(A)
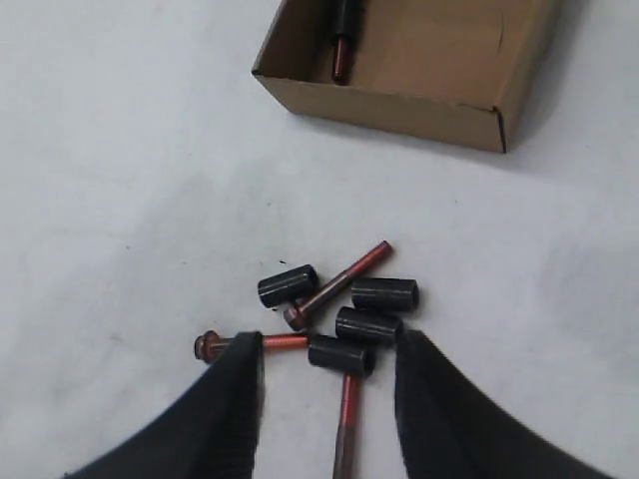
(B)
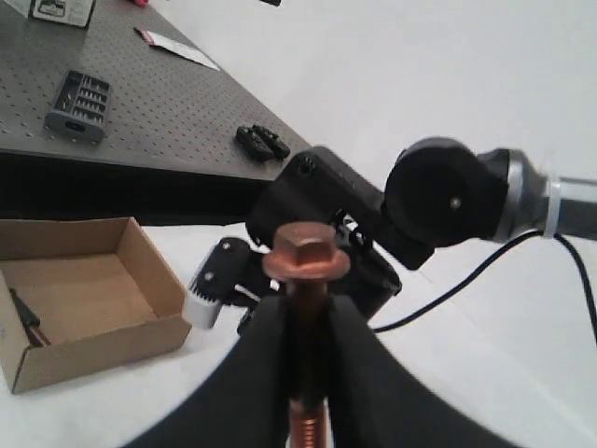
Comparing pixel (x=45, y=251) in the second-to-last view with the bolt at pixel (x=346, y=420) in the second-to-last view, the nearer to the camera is the bolt at pixel (x=346, y=420) in the second-to-last view.
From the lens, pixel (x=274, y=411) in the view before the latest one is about 11 inches away.
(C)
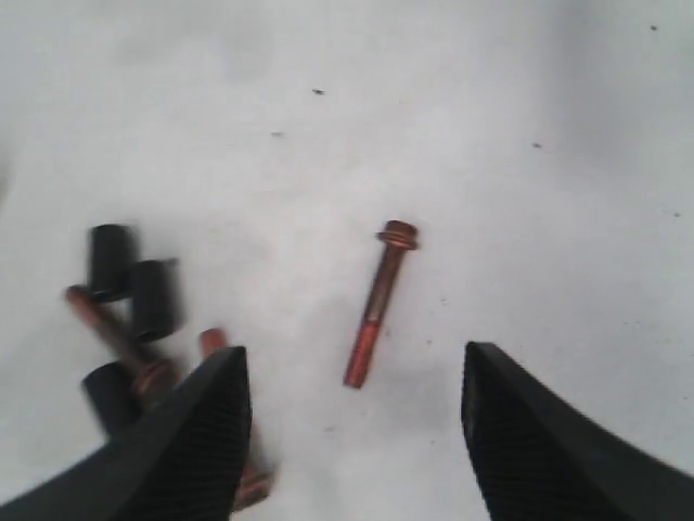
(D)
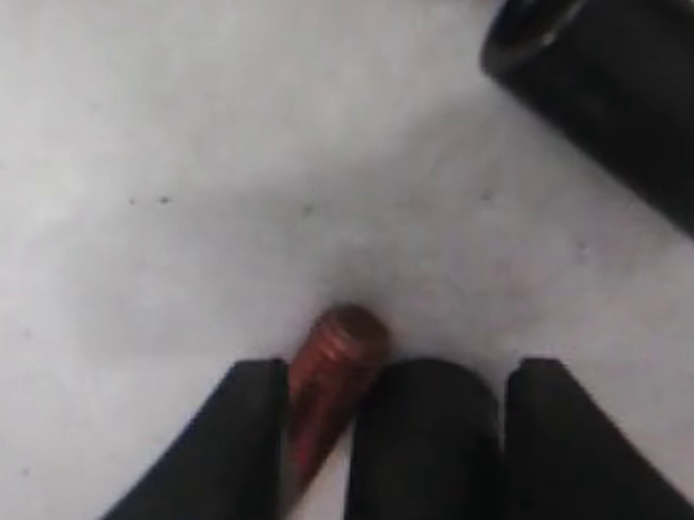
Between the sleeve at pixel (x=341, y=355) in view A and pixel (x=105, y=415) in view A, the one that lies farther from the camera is pixel (x=105, y=415) in view A.
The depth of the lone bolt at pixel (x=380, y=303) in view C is 10 inches.
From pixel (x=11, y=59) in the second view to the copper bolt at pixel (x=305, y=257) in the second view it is 30 inches.
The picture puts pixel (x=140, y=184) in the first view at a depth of 14 inches.
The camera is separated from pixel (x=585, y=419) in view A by 9 inches.
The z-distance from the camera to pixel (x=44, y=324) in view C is 11 inches.
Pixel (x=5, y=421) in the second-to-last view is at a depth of 11 inches.
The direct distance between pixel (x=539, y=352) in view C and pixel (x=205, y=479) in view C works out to 8 inches.
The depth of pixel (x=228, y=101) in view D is 4 inches.
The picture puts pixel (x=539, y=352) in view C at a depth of 10 inches.
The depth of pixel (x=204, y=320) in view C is 11 inches.
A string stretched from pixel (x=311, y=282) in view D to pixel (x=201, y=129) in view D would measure 1 inch.
